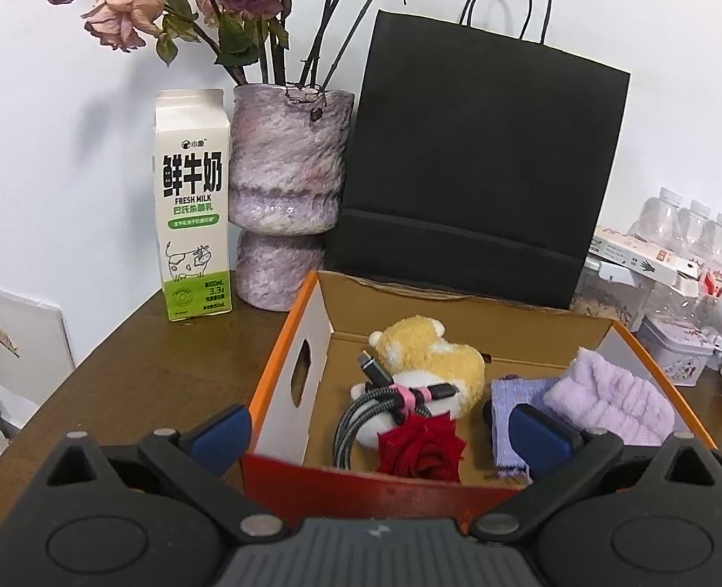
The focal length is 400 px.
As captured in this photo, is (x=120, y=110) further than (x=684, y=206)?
Yes

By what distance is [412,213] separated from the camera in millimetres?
382

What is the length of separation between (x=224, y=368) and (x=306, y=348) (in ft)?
0.285

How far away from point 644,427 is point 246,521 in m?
0.274

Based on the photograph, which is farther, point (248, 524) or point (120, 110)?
point (120, 110)

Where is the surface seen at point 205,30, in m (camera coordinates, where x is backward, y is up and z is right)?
(-0.332, 0.275, -0.165)

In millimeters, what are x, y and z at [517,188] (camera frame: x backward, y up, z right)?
(-354, 101, 148)

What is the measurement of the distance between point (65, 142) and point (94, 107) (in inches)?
3.50

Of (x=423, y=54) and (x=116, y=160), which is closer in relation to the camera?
(x=423, y=54)

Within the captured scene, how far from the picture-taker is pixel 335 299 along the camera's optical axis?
0.392 meters

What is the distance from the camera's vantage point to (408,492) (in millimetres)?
178

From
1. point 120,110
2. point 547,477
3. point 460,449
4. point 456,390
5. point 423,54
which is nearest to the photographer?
point 547,477

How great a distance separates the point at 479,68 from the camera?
31.7cm

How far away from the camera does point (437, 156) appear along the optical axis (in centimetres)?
35.6

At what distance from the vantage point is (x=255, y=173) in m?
0.364

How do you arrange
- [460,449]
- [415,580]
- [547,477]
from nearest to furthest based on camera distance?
1. [415,580]
2. [547,477]
3. [460,449]

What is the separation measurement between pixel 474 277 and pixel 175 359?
0.302m

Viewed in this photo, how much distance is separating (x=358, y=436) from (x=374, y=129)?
10.55 inches

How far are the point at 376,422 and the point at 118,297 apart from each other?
570 millimetres

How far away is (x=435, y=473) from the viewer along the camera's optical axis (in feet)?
0.708

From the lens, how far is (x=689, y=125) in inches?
14.85

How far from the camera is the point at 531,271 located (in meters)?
0.384

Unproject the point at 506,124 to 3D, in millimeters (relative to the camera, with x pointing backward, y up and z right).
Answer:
(-333, 157, 132)
